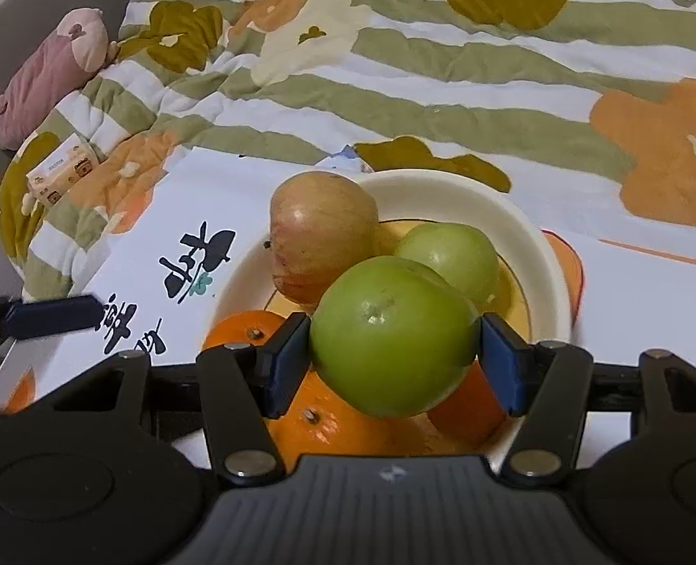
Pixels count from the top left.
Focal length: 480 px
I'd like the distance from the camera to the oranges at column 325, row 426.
about 20.2 cm

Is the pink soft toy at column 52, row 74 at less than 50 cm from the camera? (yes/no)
no

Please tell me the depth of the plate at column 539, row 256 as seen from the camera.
about 22.7 cm

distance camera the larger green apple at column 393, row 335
about 12.1 cm

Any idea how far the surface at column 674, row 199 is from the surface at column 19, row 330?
about 55.4 cm

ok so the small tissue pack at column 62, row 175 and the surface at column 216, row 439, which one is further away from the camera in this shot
the small tissue pack at column 62, row 175

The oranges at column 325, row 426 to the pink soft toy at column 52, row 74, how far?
about 112.9 cm

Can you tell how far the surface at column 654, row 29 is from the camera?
about 49.5 cm

